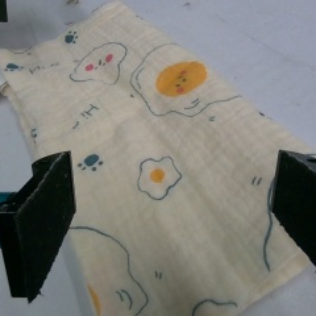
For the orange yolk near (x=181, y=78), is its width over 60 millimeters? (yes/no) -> No
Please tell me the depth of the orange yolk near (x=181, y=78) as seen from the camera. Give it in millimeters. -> 201 millimeters
